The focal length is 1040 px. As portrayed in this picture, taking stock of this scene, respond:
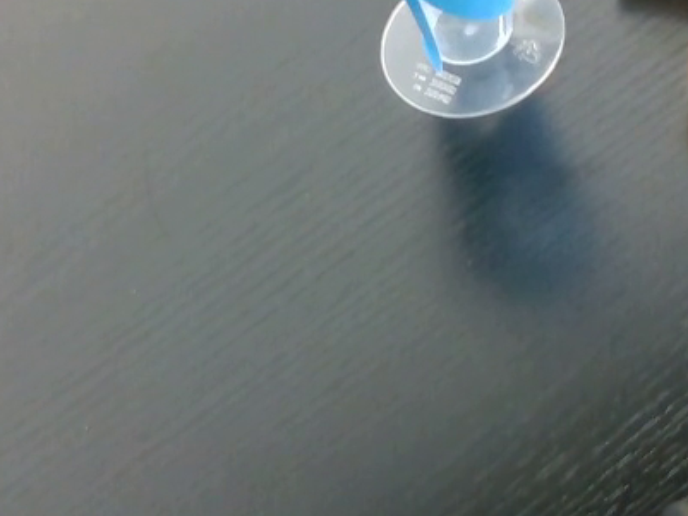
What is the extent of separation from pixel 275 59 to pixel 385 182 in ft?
0.206

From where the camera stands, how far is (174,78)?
34.0cm

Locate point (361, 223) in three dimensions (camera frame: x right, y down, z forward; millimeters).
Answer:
(5, -10, 294)

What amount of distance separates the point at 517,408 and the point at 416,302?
1.60 inches

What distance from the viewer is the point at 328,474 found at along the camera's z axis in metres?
0.259

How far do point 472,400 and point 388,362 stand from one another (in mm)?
25

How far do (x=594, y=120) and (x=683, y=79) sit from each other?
2.6 cm

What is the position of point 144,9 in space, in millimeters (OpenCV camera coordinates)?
(-67, -84, 359)

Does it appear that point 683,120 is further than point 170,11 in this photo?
No

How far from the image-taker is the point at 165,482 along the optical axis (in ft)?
0.884

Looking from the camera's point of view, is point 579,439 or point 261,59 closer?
point 579,439

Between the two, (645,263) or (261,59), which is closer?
(645,263)

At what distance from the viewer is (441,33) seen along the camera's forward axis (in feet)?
0.968

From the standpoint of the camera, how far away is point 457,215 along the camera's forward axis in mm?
287

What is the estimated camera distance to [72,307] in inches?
12.02

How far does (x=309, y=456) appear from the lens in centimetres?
26.3

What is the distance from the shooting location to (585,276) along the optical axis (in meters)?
0.268

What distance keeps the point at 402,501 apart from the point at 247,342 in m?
0.064

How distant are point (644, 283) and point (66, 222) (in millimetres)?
172

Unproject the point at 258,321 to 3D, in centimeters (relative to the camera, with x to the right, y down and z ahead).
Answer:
(-2.4, 1.8, 28.7)

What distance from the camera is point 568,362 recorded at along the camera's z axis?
25.8 cm
